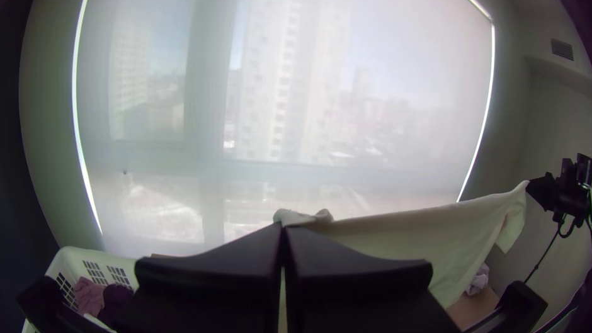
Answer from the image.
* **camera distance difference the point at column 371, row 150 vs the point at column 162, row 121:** 197 mm.
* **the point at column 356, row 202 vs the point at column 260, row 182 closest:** The point at column 260, row 182.
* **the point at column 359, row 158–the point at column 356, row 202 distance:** 195 mm.
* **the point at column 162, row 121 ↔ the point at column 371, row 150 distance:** 732 mm.
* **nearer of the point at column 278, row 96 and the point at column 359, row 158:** The point at column 278, row 96.
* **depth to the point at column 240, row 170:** 695 mm.
